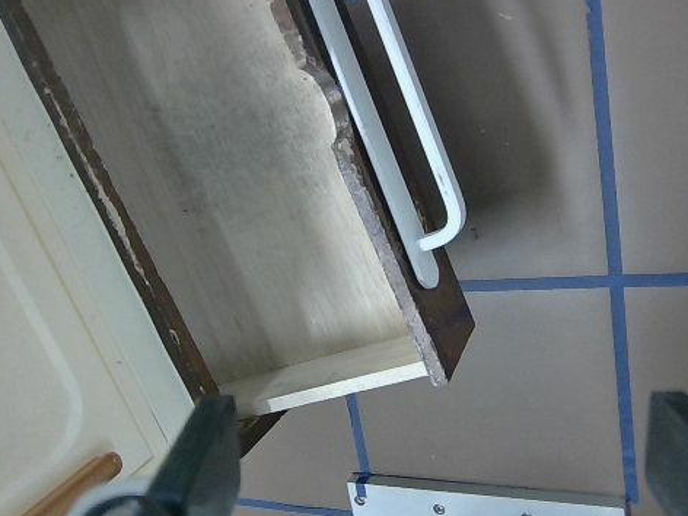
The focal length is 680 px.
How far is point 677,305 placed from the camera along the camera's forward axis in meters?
0.474

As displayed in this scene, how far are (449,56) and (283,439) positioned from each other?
1.315 ft

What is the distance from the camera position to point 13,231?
33.9 centimetres

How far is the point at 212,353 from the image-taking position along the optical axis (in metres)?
0.494

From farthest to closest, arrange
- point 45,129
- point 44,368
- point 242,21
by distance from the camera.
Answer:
point 242,21 → point 45,129 → point 44,368

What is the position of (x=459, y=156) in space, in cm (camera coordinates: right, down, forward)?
(8.6, -7.5, 50.2)

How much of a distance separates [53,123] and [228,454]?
29.1 centimetres

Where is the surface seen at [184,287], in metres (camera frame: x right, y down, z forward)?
(-0.110, 0.021, 0.483)

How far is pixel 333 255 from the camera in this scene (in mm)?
431

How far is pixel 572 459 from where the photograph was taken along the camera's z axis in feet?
1.817

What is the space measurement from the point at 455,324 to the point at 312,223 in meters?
0.110

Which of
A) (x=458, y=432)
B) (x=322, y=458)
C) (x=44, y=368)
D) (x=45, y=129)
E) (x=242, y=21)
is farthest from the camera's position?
(x=322, y=458)

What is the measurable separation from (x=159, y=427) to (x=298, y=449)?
0.319 meters

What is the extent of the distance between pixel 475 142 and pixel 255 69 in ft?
0.569

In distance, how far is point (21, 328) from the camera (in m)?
0.330

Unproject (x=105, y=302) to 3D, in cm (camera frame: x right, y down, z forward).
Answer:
(-12.5, 2.3, 36.9)

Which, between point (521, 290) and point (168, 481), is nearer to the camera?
point (168, 481)

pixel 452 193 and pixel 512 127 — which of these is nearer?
pixel 452 193

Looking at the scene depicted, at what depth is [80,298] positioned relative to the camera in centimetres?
35.9

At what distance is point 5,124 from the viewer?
35.1cm

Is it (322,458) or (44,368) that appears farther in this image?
(322,458)

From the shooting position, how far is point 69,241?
14.28 inches

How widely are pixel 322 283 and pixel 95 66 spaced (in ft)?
0.668
